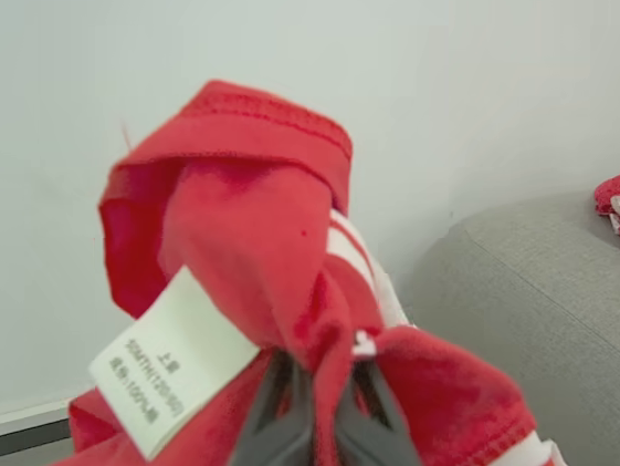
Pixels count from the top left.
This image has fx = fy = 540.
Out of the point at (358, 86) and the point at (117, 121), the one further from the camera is the point at (358, 86).
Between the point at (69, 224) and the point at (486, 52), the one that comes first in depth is the point at (69, 224).
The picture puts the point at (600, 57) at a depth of eighty centimetres.
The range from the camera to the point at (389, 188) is seventy-five centimetres.
